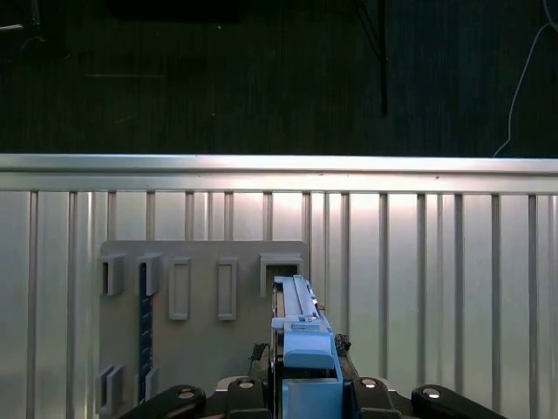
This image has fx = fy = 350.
[request] Which has the larger distance to the camera, the surface at <476, 388> or the surface at <194, 46>?
[reply] the surface at <194, 46>
[request] depth check: the surface at <274, 43> beyond the surface at <37, 335>? (Y/N)
[reply] Y
[request] Who is nearer to the camera, the surface at <141, 326> or the surface at <281, 367>?
[reply] the surface at <281, 367>
[request] How far are the surface at <141, 326> and the surface at <274, 43> from each other? (in cm)
[reply] 108.6 cm
[request] How far is the surface at <539, 287> from me, looking through this camera? (in cm)
[reply] 36.0 cm
